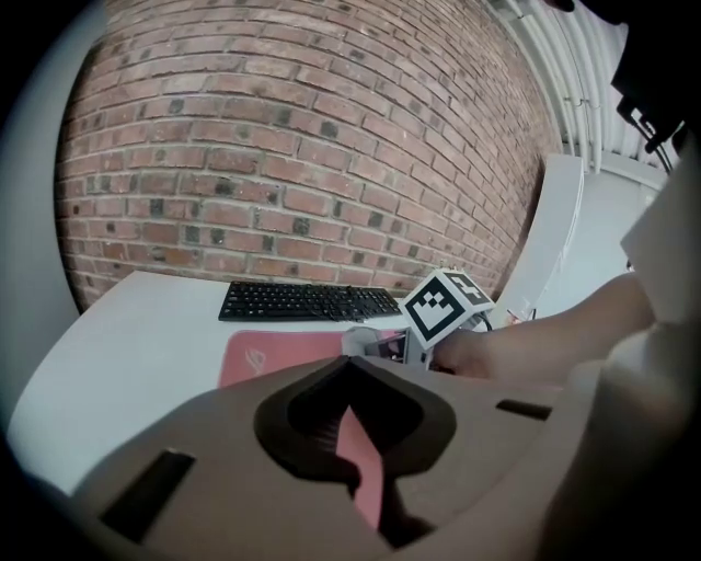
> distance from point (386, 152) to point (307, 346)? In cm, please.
About 48.4 cm.
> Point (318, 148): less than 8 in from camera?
no
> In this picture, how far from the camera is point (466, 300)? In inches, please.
5.4 in from the camera.
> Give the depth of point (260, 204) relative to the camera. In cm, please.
Estimated at 32.6 cm.
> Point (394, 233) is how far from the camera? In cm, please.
48.4 cm, roughly.
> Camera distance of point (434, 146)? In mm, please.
Point (434, 146) sits about 388 mm away.
